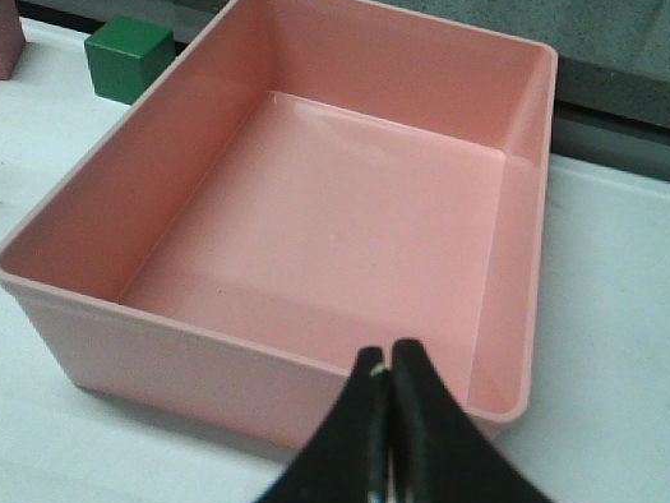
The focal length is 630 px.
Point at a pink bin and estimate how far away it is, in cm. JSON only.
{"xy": [319, 190], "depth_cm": 47.4}
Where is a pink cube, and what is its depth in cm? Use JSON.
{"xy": [1, 33], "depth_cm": 50.0}
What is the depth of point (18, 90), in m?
0.508
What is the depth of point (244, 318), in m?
0.384
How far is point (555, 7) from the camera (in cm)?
54.6
